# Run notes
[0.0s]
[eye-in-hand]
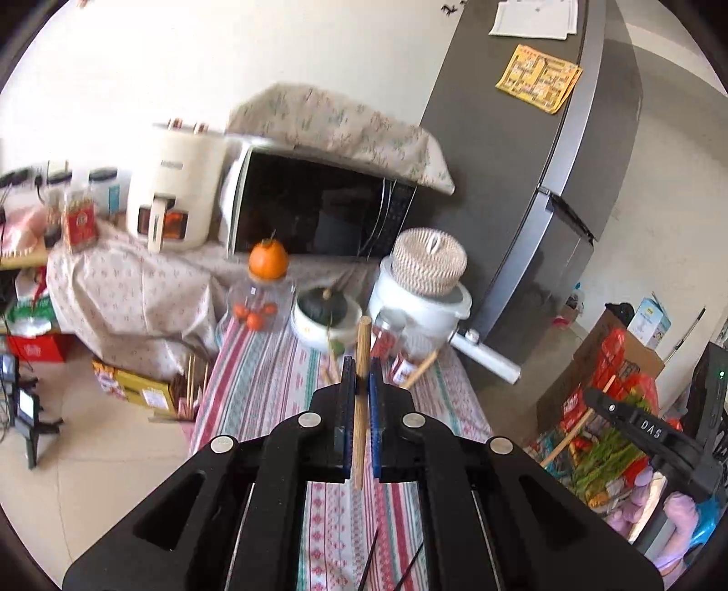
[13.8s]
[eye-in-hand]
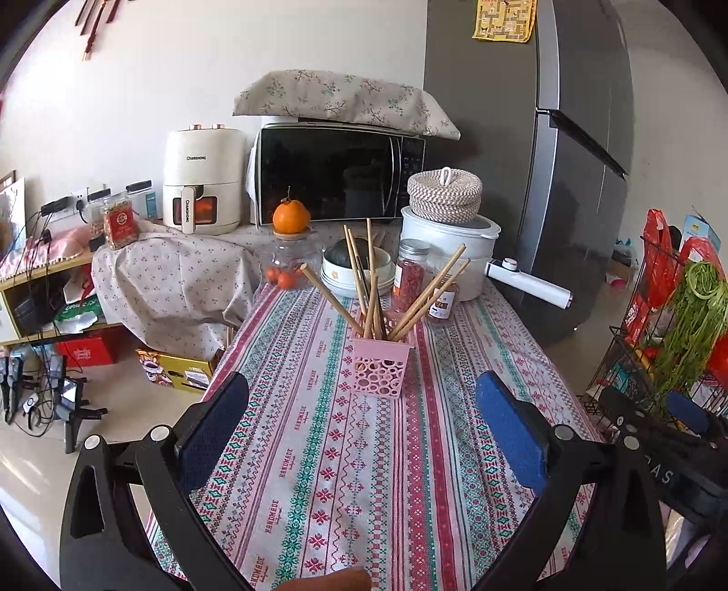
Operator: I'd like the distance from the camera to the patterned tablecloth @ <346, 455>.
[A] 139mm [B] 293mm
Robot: B
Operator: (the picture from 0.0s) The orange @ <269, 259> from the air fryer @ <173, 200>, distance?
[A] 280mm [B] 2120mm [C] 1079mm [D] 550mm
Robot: A
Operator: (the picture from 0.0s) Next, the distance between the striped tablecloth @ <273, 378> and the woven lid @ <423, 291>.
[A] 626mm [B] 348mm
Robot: B
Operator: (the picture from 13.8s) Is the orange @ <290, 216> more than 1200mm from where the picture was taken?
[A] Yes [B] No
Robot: B
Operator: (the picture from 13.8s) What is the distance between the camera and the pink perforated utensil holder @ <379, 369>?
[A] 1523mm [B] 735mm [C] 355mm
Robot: C
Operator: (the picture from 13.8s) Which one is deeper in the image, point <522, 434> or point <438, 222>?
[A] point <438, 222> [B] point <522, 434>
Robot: A
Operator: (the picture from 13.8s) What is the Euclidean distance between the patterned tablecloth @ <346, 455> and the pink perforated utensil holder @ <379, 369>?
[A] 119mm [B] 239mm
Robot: A
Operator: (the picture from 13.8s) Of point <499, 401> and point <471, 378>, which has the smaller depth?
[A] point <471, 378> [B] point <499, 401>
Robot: B
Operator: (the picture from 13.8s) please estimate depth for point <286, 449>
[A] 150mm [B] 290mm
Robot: B
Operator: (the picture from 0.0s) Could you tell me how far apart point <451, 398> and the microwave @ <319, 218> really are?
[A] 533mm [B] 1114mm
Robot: A
